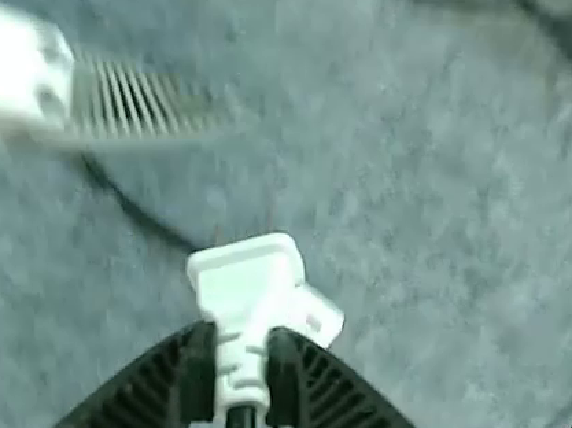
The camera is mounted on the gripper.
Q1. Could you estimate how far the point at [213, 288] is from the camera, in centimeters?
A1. It's about 13.5cm away.

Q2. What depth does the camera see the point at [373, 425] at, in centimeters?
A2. Approximately 9.7cm.

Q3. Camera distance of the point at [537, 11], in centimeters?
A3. Approximately 27.7cm.

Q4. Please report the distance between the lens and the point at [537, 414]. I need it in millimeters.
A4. It's roughly 238mm from the lens.

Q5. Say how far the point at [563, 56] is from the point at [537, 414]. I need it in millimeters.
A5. Approximately 152mm.

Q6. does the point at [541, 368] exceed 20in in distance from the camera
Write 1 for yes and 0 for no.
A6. 0

